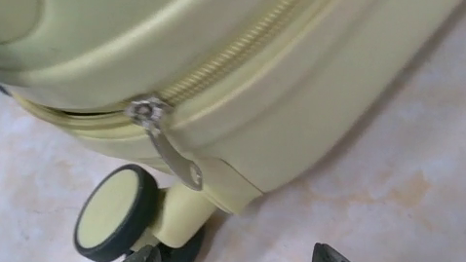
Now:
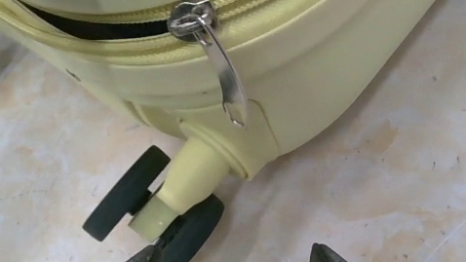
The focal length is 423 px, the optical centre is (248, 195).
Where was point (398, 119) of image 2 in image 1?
[432, 168]
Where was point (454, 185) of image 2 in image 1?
out of view
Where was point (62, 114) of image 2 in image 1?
hidden
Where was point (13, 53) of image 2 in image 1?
hidden
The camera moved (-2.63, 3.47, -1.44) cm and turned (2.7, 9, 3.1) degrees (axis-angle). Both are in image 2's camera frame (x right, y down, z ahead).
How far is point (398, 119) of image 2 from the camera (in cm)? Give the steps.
Same point in image 1: (432, 168)
Lens distortion: small
Without the rotation = (432, 168) rotated by (-2.7, -9, -3.1) degrees = (356, 181)
Disparity in y = 181 - 119 = 62 px
Pixels from centre = 181 - 195 = -14 px
Depth = (focal length * move down - pixels from centre * move ahead) / disparity = (423 * 3.47 - (-14) * (-1.44)) / 62 = (1467.81 - 20.16) / 62 = 1447.65 / 62 = 23.3 cm
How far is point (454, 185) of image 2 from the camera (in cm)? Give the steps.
Same point in image 1: out of view, so can't triangulate
Estimated depth ~ 20.6 cm
